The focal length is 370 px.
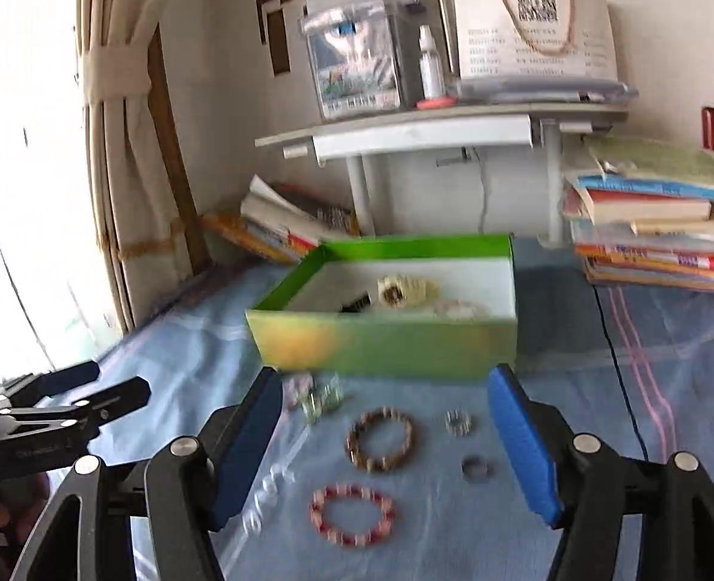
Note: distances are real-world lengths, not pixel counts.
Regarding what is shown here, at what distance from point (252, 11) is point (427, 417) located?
31.90 inches

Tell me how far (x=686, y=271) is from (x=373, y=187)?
55.4 centimetres

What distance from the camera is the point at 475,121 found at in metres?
0.332

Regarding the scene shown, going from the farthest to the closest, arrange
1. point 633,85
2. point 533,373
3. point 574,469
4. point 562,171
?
point 633,85 > point 562,171 > point 533,373 > point 574,469

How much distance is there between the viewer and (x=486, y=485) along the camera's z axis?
23.2 centimetres

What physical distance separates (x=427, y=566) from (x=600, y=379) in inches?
9.07

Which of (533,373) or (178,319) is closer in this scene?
(533,373)

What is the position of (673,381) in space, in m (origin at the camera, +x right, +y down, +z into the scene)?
(0.293, 0.090, 0.244)

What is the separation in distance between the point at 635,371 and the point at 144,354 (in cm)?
62.3

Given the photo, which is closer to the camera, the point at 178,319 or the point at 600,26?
the point at 600,26

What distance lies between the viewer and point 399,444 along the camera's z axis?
0.941 ft

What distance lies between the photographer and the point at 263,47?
634mm

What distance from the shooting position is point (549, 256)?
1.679ft

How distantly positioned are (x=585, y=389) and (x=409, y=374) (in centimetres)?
17.0

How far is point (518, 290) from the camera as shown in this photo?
0.449 m

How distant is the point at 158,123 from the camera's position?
1.767 ft

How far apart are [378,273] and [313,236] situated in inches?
6.41

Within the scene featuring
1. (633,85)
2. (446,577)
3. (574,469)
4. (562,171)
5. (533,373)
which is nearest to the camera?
(574,469)

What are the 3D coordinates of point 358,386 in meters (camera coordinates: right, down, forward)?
(0.000, 0.096, 0.363)

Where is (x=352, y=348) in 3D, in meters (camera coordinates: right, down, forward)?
(-0.004, 0.056, 0.357)

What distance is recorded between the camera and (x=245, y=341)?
47.0 cm

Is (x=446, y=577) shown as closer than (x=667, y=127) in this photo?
Yes

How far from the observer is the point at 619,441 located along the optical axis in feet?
0.728
